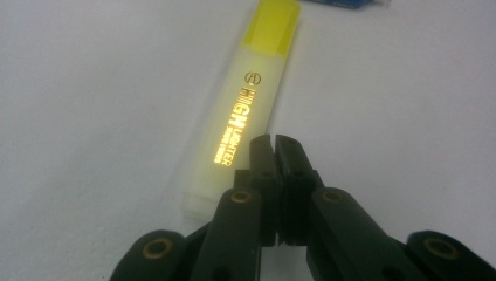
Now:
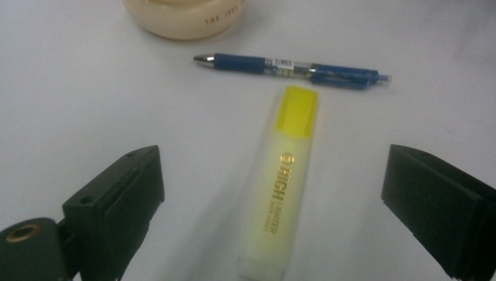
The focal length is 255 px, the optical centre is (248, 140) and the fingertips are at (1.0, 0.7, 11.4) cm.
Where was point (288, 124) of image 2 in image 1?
[258, 38]
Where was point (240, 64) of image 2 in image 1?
out of view
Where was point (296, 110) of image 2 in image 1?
[270, 23]
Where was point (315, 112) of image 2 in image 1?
[294, 28]
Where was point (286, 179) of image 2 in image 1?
[248, 102]
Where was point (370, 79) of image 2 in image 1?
out of view
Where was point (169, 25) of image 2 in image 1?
out of view
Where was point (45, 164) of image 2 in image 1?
out of view
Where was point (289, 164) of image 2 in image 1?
[254, 85]
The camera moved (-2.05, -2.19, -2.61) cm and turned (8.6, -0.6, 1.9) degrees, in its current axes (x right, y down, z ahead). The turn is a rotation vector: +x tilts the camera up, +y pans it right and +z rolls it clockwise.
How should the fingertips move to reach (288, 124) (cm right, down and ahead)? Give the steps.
In image 1: (258, 38)
Lens distortion: small
Without the rotation = (258, 38) rotated by (-8.6, 0.6, -1.9) degrees = (258, 80)
Parallax in y = 80 - 124 = -44 px
Pixels from centre = 80 - 140 = -60 px
Depth = (focal length * move down - pixels from centre * move ahead) / parallax = (255 * (-2.19) - (-60) * (-2.61)) / (-44) = (-558.45 - 156.6) / (-44) = -715.05 / (-44) = 16.3 cm
Right of the camera = (x - centre x) * depth / focal length = (288 - 248) * 16.3 / 255 = 2.6 cm
Down from the camera = (y - centre y) * depth / focal length = (124 - 140) * 16.3 / 255 = -1.0 cm
From the fingertips = (right, down, depth) - fingertips = (2.6, -1.0, 16.3) - (1.0, 0.7, 11.4) = (1.6, -1.7, 4.9) cm
Between the fingers? no
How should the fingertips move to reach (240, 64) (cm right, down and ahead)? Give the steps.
In image 1: out of view, so can't triangulate
Depth: about 19.1 cm
Right of the camera = (x - centre x) * depth / focal length = (240 - 248) * 19.1 / 255 = -0.6 cm
Down from the camera = (y - centre y) * depth / focal length = (64 - 140) * 19.1 / 255 = -5.7 cm
From the fingertips = (right, down, depth) - fingertips = (-0.6, -5.7, 19.1) - (1.0, 0.7, 11.4) = (-1.6, -6.4, 7.7) cm
Between the fingers? no
